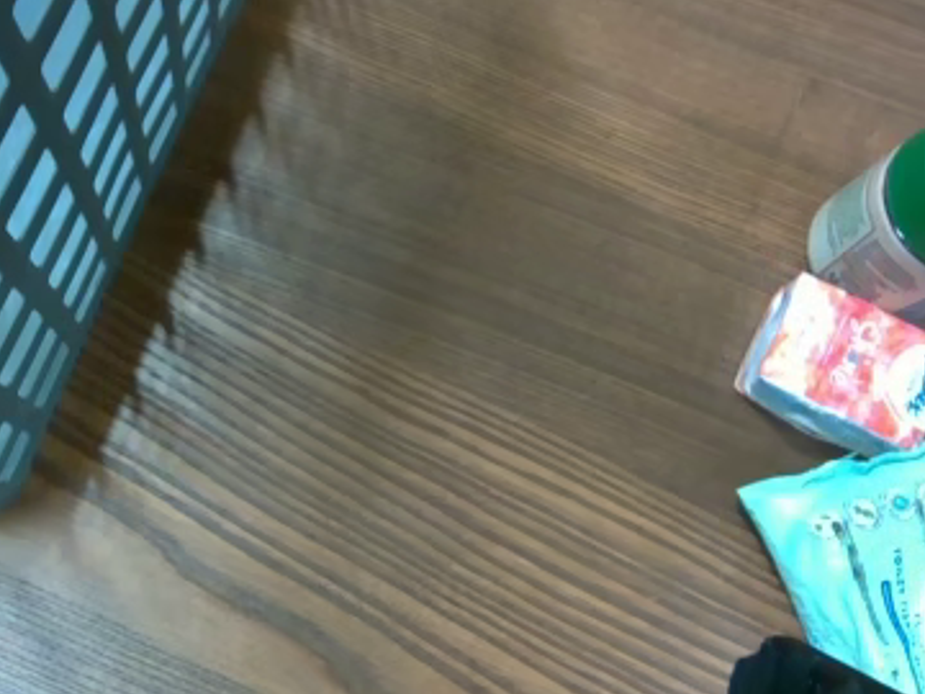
* **distance from fingertips to the teal packet at (854,517):** 30.9 centimeters
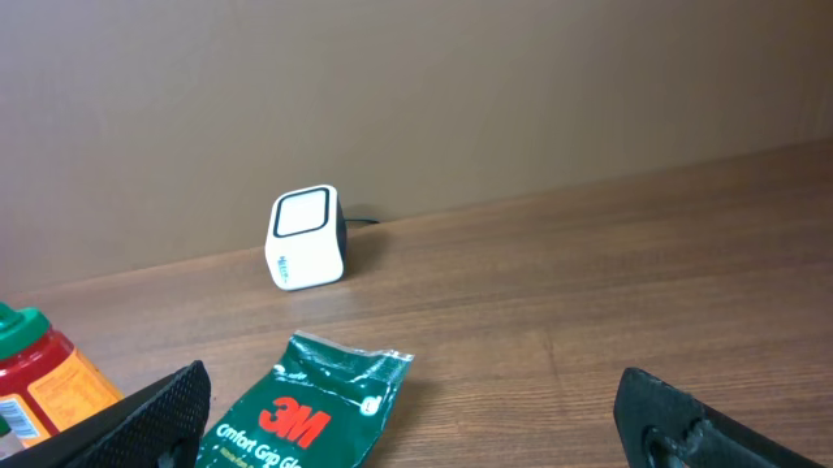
* **distance from fingertips to the teal packet at (305,421):** 25.0 centimeters
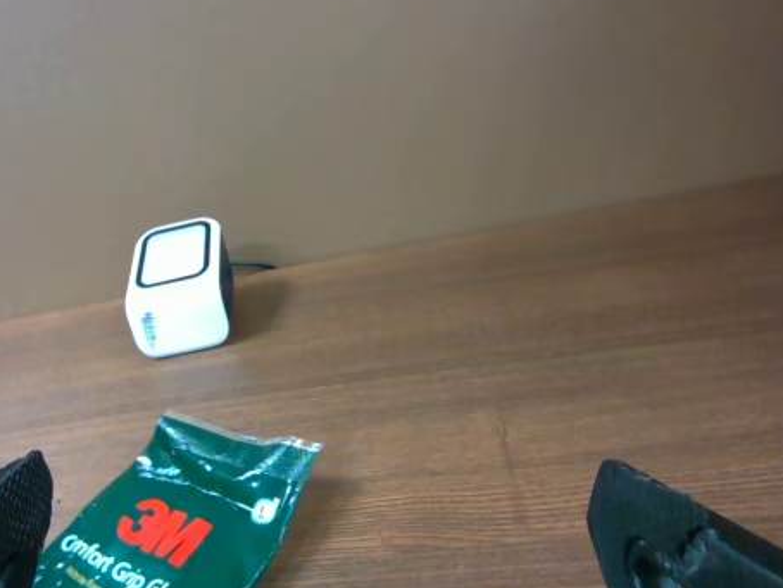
* **distance from fingertips to the teal packet at (178,531):** 25.0 centimeters
